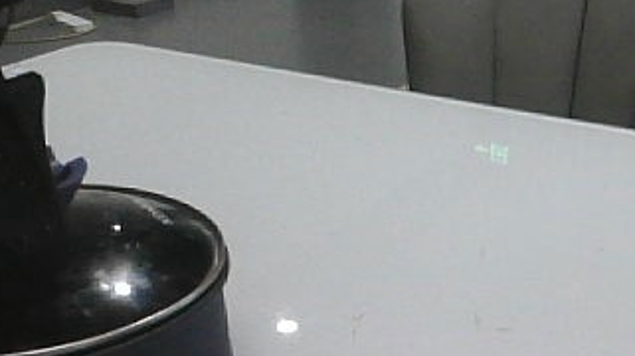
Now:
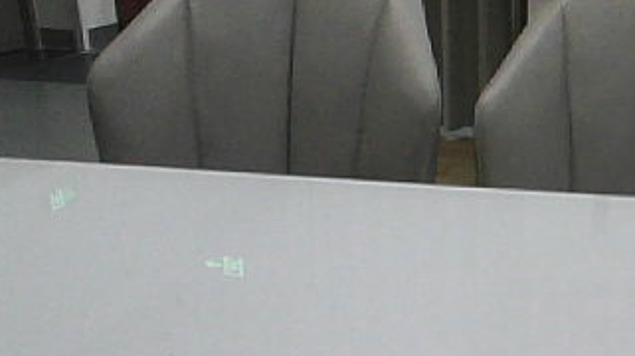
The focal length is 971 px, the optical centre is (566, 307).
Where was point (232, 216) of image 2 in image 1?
[528, 165]
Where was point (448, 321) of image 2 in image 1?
out of view
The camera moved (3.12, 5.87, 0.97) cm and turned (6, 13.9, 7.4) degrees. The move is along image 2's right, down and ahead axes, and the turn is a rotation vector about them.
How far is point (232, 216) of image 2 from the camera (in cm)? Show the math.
Same point in image 1: (528, 165)
Lens distortion: small
Without the rotation = (528, 165) rotated by (-6, -13.9, -7.4) degrees = (275, 286)
Parallax in y = 286 - 216 = 70 px
Pixels from centre = 286 - 307 = -21 px
Depth = (focal length * move down - pixels from centre * move ahead) / parallax = (971 * 5.87 - (-21) * 0.97) / 70 = (5699.77 - (-20.37)) / 70 = 5720.14 / 70 = 81.7 cm
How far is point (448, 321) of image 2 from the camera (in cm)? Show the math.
Same point in image 1: out of view, so can't triangulate
Depth: about 63.9 cm
